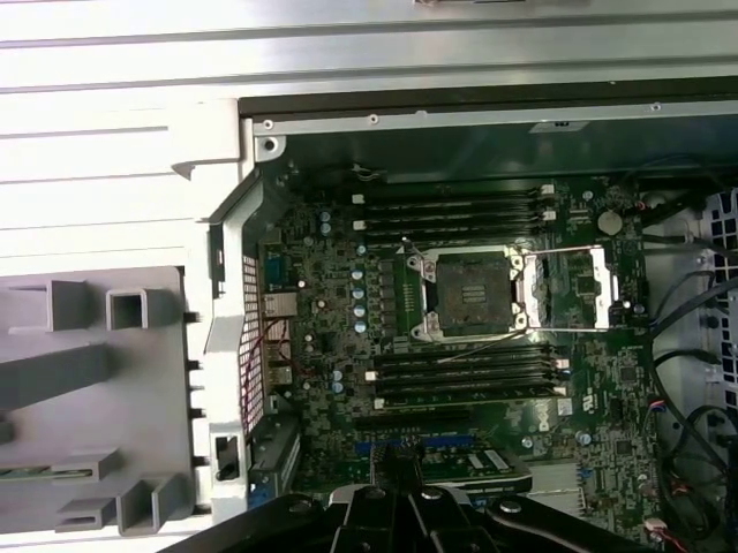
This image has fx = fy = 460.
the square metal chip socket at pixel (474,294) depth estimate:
14.3 inches
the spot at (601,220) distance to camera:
14.3 inches
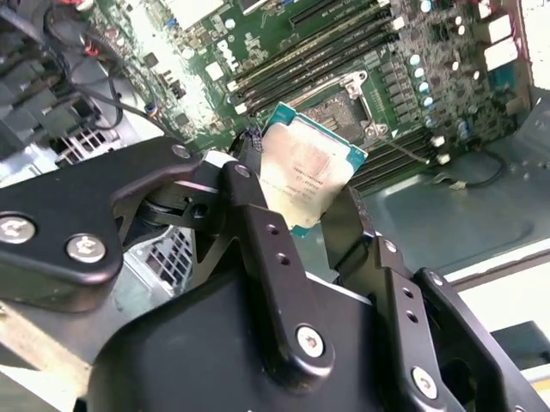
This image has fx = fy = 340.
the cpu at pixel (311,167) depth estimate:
6.0 inches
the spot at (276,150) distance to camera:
5.8 inches
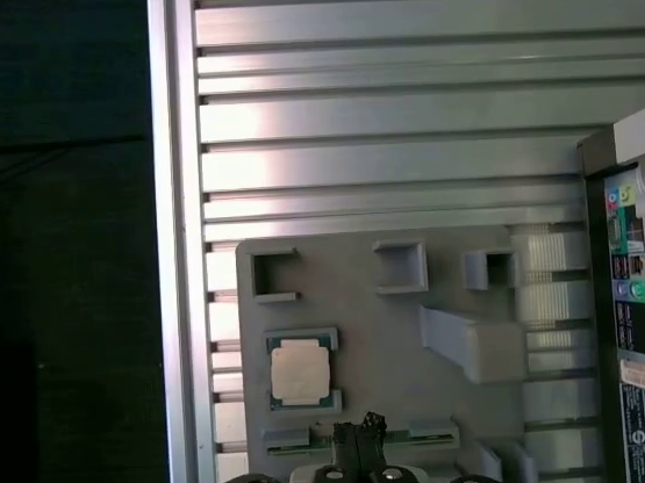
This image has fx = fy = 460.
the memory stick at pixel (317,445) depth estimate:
13.3 inches
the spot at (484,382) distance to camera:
8.6 inches
